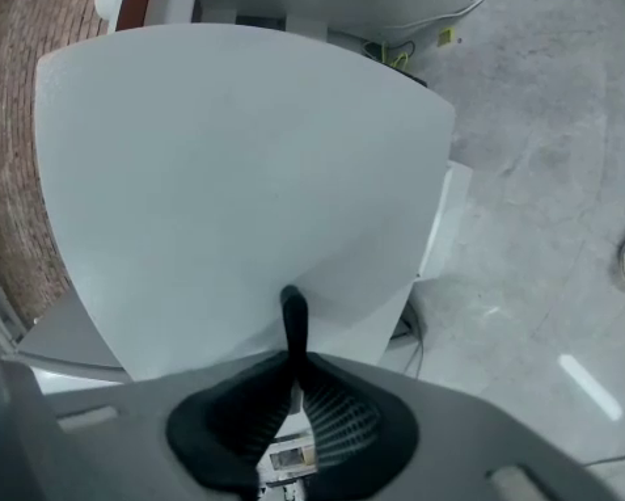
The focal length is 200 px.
So how far away from us is point (436, 247) in this picture?
[1] 89 centimetres
[2] 152 centimetres
[3] 52 centimetres
Answer: 3
So how far away from us is point (460, 155) in this picture?
[1] 105 centimetres
[2] 22 centimetres
[3] 48 centimetres
[4] 10 centimetres
Answer: 3
So how far away from us is point (421, 324) in this picture?
[1] 131 centimetres
[2] 33 centimetres
[3] 66 centimetres
Answer: 3
So how far away from us is point (476, 207) in this picture?
[1] 47 centimetres
[2] 32 centimetres
Answer: 1
So how far away from us is point (463, 139) in this picture?
[1] 47 centimetres
[2] 29 centimetres
Answer: 1
So how far away from us is point (463, 361) in this picture?
[1] 27 centimetres
[2] 50 centimetres
Answer: 2
What's the as-the-crow-flies distance from point (421, 324) to point (316, 411)?
[1] 36 centimetres
[2] 71 centimetres
Answer: 2
how far between point (463, 361) and point (460, 155)
[1] 62 centimetres
[2] 93 centimetres
Answer: 1
